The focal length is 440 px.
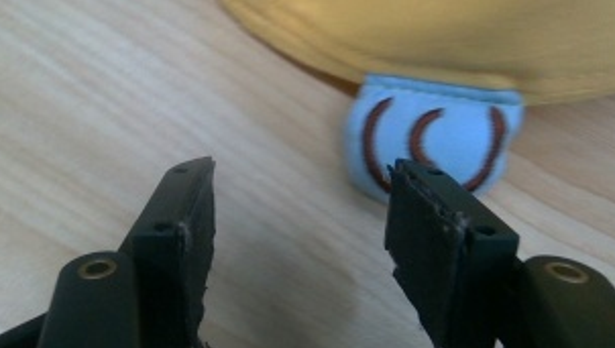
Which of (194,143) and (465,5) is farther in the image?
(194,143)

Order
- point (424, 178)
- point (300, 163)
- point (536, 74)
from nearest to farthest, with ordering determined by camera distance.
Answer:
point (424, 178) → point (536, 74) → point (300, 163)

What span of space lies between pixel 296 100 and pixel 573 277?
9.4cm

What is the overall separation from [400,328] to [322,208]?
0.038 meters

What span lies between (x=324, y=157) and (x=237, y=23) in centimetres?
5.7

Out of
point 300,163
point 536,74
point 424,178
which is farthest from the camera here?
point 300,163

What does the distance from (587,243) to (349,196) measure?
0.076 m

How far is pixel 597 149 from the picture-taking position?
16.2cm

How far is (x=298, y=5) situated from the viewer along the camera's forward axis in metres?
0.131

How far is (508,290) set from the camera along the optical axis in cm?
7.5

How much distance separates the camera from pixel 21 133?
0.119m

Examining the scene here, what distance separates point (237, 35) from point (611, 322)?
0.418 ft

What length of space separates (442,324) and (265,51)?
0.105 meters

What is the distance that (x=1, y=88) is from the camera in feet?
0.405

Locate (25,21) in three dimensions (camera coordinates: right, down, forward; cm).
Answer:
(-9.2, -5.0, 13.4)

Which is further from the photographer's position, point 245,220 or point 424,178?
point 245,220

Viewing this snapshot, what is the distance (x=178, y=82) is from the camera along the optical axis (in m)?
0.137

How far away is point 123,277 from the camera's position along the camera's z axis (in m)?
0.063

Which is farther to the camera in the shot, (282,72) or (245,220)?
(282,72)

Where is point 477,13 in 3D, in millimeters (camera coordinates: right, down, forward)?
(38, -36, 104)

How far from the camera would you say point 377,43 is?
0.397 ft

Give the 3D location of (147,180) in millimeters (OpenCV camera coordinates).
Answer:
(-46, 2, 122)

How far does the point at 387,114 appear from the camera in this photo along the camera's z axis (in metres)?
0.124
